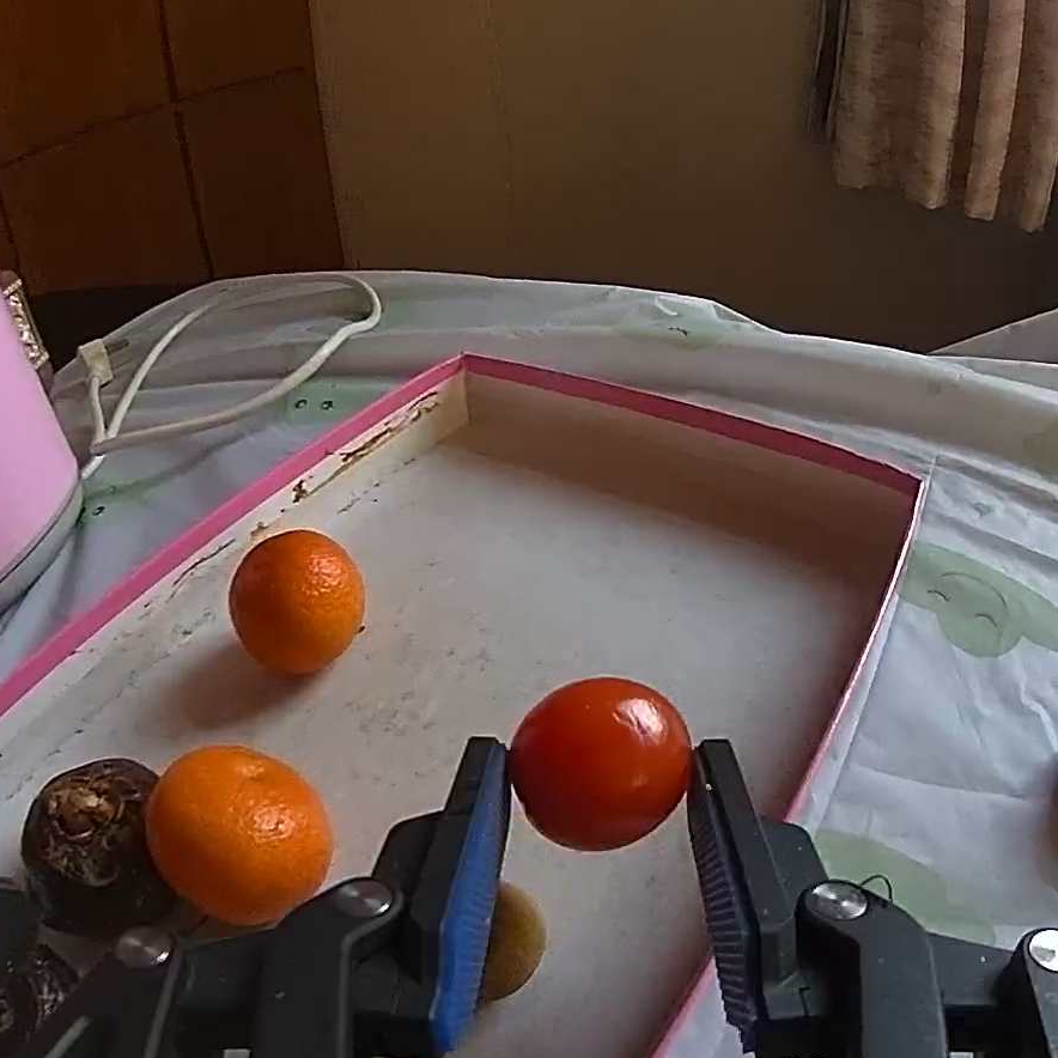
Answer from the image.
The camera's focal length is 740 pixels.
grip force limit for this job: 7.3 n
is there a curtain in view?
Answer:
yes, there's one hanging at the top right.
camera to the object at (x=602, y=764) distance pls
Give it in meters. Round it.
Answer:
about 0.11 meters
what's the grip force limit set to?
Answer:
7.3 n
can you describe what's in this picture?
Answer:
a black gripper holds a shiny red tomato over a shallow box with oranges and some dark round produce in it, on a table with a patterned cloth.
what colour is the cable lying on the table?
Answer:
white
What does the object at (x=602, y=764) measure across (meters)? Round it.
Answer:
about 0.03 meters
